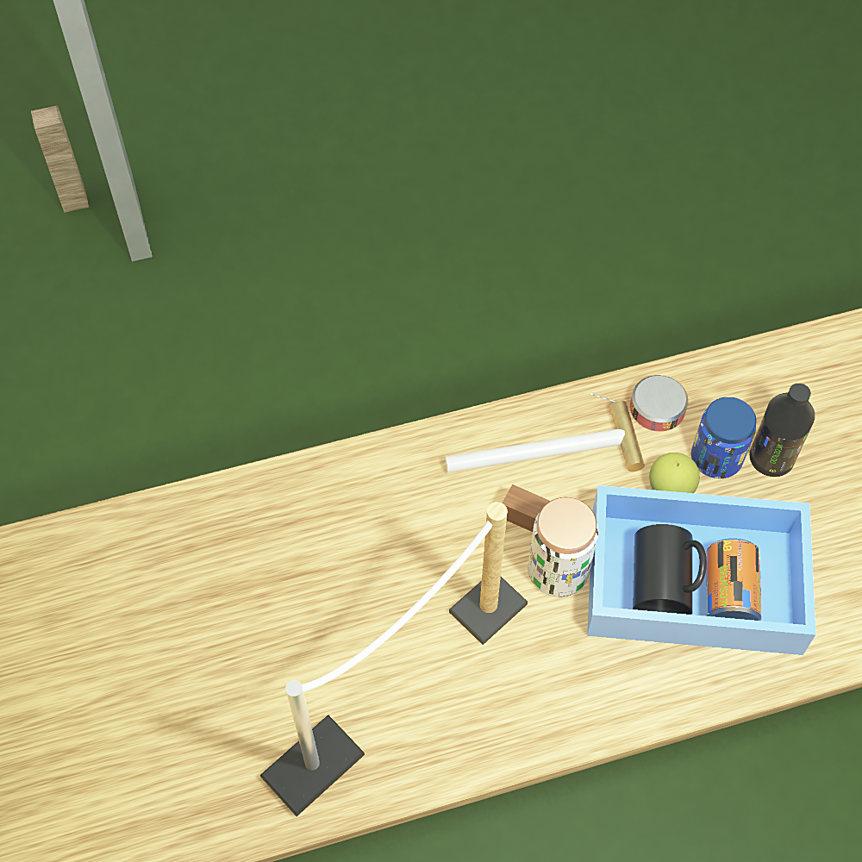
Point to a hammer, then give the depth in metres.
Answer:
(560,446), 2.080 metres

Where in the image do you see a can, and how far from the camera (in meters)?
[733, 580], 1.912 meters

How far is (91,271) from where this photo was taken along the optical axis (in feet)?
10.818

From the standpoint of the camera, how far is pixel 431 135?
3.513 meters

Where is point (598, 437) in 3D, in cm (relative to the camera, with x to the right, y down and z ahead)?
(25.1, 1.0, 208.6)

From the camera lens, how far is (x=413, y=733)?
6.171 feet

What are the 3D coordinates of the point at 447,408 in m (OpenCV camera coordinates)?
(0.037, -0.051, 3.105)

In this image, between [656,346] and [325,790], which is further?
[656,346]

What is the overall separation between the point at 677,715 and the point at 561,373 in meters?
1.361

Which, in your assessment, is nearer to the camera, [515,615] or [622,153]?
[515,615]

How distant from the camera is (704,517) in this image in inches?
79.30

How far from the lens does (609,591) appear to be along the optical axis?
1983mm

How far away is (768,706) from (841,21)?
2420 millimetres

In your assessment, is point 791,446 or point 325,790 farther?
point 791,446

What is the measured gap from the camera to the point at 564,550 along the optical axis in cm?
185.3

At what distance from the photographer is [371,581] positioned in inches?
78.53

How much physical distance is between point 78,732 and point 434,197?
73.95 inches

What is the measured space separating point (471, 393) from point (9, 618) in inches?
54.80

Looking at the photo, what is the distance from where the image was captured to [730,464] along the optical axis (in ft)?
6.678
